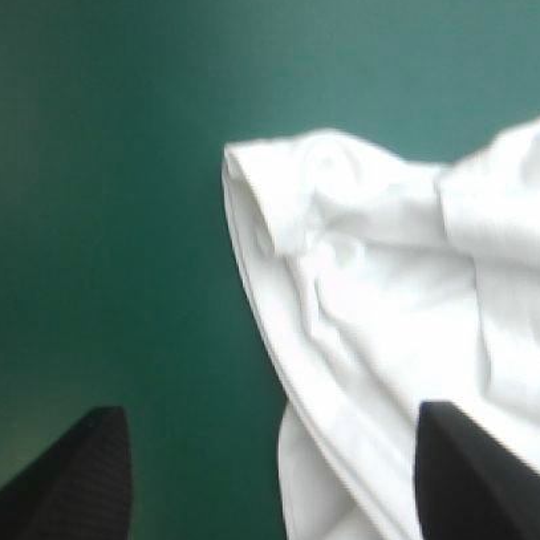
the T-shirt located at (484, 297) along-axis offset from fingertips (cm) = 19
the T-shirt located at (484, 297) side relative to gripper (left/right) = right
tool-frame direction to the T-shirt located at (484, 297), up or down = down
